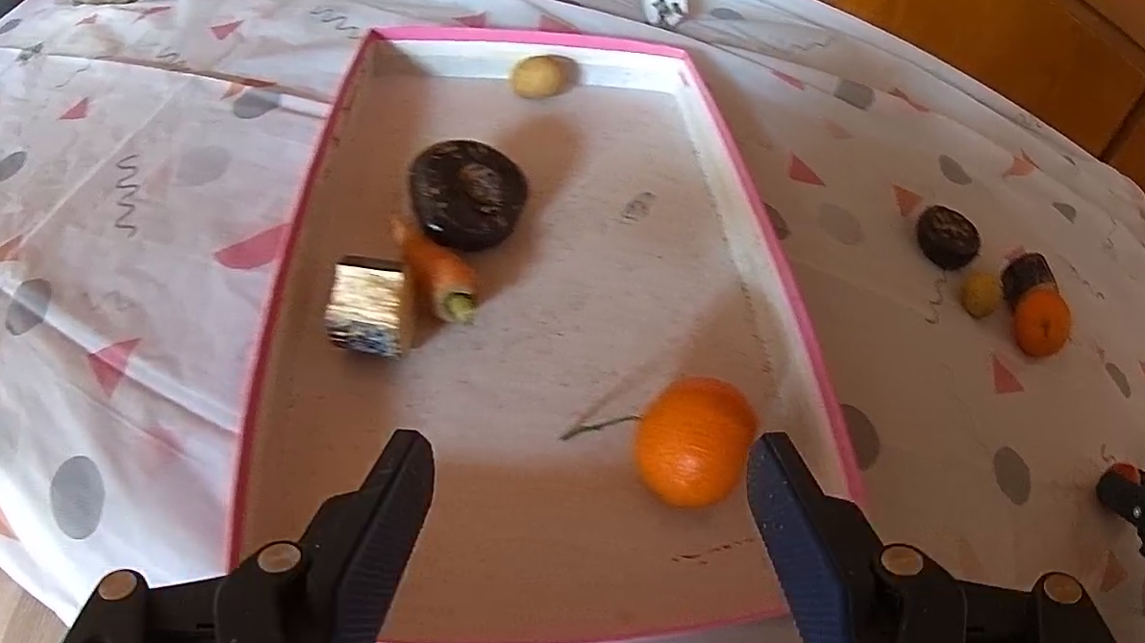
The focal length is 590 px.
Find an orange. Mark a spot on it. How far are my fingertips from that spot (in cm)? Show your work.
Where the fingertips would meet: pixel (587, 439), depth ≈ 13.1 cm
Orange: pixel (695, 454), depth ≈ 16.3 cm
Ahead = object depth - fingertip depth = 16.3 - 13.1 = 3.2 cm
Right of the fingertips ≈ 3.1 cm
Down from the fingertips ≈ 1.4 cm
Total distance = sqrt(ahead^2 + right^2 + down^2) = sqrt(3.2^2 + 3.1^2 + 1.4^2) = 4.7 cm
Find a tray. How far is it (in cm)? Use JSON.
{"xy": [796, 307], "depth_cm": 21.4}
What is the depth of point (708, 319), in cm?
23.9
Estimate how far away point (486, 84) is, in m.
0.317
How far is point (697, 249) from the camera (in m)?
0.264
